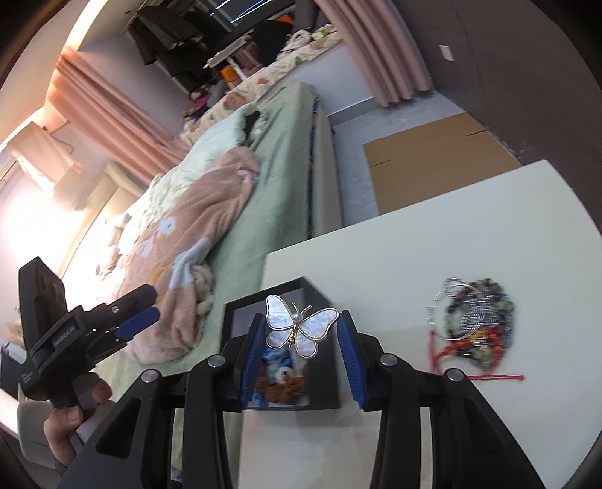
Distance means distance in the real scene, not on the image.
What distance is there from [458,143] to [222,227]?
107.0 centimetres

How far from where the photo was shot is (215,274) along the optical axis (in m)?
0.423

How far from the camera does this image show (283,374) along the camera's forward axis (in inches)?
8.28

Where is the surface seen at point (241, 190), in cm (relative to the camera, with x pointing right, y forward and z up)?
(-14.6, 53.7, 16.3)

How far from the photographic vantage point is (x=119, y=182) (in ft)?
5.844

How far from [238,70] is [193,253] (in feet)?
5.386

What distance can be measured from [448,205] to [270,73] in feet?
5.253

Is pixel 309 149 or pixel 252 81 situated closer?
pixel 309 149

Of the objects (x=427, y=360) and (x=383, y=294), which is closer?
(x=427, y=360)

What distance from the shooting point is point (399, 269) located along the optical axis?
225 millimetres

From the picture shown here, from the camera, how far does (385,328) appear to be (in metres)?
0.201

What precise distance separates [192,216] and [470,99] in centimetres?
134.0

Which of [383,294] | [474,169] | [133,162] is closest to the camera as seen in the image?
[383,294]

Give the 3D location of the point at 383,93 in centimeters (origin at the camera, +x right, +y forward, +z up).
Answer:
(52.8, 114.1, 105.3)

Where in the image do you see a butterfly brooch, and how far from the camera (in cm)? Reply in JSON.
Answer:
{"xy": [297, 327], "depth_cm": 12.0}

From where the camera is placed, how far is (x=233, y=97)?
4.463 ft

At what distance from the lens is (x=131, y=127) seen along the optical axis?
4.373 feet

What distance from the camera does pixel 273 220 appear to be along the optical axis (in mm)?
438
